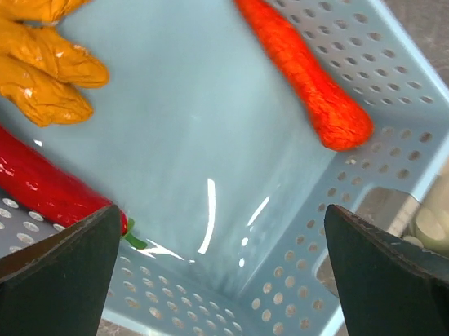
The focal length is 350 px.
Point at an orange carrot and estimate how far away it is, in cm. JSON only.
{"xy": [342, 124], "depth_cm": 25.3}
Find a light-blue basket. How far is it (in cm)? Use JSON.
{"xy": [196, 147], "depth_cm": 24.8}
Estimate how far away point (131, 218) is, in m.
0.24
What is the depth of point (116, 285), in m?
0.19
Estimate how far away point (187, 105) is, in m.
0.24
